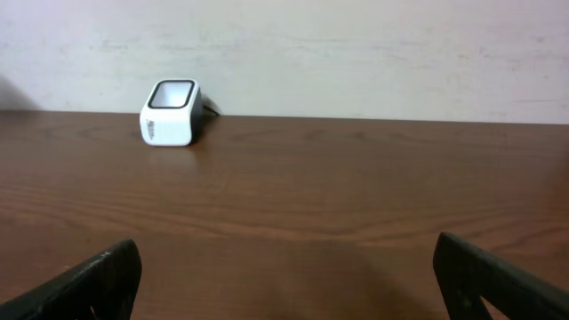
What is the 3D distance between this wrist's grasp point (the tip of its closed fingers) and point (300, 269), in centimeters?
20.2

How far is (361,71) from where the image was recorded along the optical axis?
0.547m

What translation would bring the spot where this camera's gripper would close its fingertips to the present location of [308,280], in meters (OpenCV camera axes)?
(0.025, 0.080, 0.176)

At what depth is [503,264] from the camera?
2.74 inches

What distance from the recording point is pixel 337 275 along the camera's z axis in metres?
0.275

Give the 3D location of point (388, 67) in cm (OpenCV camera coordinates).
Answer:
(20.0, -17.2, 53.8)

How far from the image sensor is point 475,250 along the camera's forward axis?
0.253 ft

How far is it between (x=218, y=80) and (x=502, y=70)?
53.6 centimetres

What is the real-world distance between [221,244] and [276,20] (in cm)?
40.2

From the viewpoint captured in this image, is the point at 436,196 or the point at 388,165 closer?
the point at 436,196

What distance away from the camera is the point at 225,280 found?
0.894ft

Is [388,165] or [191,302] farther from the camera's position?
[388,165]

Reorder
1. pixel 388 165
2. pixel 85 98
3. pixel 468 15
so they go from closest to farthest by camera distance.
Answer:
pixel 388 165 → pixel 468 15 → pixel 85 98

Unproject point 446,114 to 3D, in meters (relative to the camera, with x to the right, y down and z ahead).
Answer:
(0.330, -0.089, 0.574)

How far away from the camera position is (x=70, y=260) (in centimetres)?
29.5

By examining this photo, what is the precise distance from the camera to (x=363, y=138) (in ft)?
1.692

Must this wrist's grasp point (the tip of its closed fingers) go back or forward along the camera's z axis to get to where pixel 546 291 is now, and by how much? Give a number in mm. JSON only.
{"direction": "back", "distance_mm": 36}

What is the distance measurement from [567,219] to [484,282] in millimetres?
387

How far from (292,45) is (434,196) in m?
0.354

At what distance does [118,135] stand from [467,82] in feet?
2.183

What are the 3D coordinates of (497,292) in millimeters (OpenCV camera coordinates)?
(51, 32, 68)

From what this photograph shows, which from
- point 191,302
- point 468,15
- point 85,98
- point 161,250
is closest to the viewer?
point 191,302

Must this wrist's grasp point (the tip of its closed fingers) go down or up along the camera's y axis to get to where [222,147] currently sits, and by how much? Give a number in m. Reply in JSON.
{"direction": "up", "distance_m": 0.055}

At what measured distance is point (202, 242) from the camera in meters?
0.315

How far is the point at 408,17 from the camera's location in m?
0.494

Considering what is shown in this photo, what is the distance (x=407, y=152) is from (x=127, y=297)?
1.527 feet

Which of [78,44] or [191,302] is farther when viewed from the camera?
[78,44]
